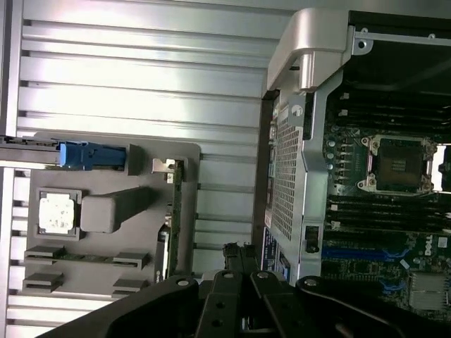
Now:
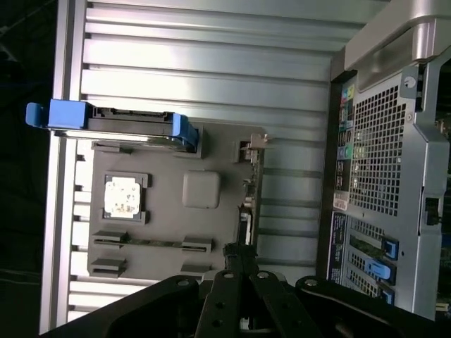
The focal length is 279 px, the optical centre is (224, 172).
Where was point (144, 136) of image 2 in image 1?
[39, 164]
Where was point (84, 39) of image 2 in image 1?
[21, 57]
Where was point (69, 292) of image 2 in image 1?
[7, 306]
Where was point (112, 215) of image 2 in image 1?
[47, 231]
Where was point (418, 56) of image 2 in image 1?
[302, 86]
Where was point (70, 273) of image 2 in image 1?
[9, 287]
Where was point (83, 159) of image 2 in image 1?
[23, 175]
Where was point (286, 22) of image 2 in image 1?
[220, 40]
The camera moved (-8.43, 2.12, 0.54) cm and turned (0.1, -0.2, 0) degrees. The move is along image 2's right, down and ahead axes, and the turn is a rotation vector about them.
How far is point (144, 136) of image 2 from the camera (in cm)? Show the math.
Match in image 1: (39, 164)
Lens distortion: small
With the camera's turn undone = (39, 164) rotated by (-0.1, 0.2, 0) degrees = (40, 165)
Parallax in x = 40 - 144 = -104 px
Pixels from centre = 40 - 224 = -184 px
Depth = (focal length * move right - pixels from centre * move ahead) / parallax = (279 * (-8.43) - (-184) * 0.54) / (-104) = (-2351.97 - (-99.36)) / (-104) = -2252.61 / (-104) = 21.7 cm
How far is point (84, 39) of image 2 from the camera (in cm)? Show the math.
Match in image 1: (21, 57)
Lens distortion: small
With the camera's turn undone = (21, 57) rotated by (-0.1, 0.2, 0) degrees = (23, 58)
Parallax in x = 23 - 84 = -61 px
Pixels from centre = 23 - 224 = -201 px
Depth = (focal length * move right - pixels from centre * move ahead) / parallax = (279 * (-8.43) - (-201) * 0.54) / (-61) = (-2351.97 - (-108.54)) / (-61) = -2243.43 / (-61) = 36.8 cm
